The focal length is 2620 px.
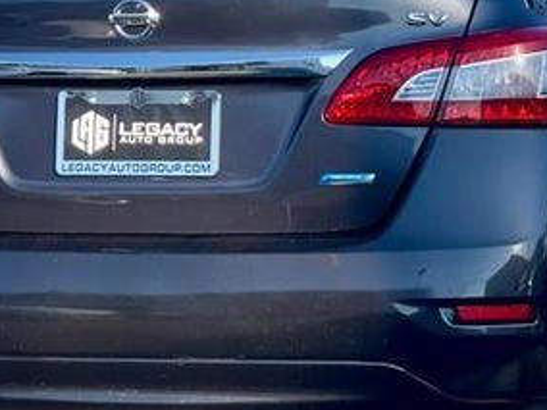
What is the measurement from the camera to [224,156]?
5205 millimetres

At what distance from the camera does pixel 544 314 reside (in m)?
5.15

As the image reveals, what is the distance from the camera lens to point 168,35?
5270 mm

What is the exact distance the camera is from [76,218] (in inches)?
207

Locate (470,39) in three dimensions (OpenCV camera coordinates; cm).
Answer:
(39, -33, 518)

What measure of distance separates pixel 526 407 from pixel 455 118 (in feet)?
1.95

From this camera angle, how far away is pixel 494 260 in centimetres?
511

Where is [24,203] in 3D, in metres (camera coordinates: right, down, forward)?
(-0.50, 0.00, 5.30)

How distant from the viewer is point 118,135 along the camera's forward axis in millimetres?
5267

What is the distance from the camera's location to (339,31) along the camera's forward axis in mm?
5197

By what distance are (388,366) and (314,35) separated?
2.20ft

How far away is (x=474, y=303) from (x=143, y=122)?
29.8 inches

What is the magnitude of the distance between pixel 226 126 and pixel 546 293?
71 cm

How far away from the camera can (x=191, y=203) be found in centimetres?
520

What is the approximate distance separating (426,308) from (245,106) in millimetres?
541

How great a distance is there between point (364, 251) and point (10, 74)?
83cm

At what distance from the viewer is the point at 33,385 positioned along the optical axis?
209 inches

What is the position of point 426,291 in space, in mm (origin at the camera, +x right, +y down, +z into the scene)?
(298, 169, 5104)
